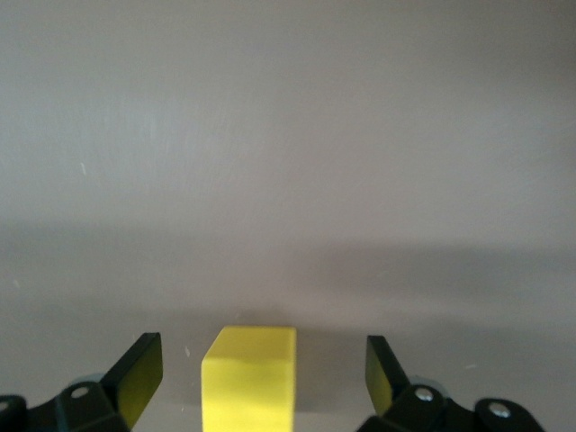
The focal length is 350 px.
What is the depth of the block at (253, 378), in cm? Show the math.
True span ≈ 5.1 cm
Opposite edges: (201, 378), (295, 378)
Apparent span = 295 - 201 = 94 px
Distance = focal length × true span / apparent span = 350 × 5.1 / 94 = 19.0 cm
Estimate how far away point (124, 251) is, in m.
0.239
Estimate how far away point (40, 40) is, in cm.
23.0
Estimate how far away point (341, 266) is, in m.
0.232
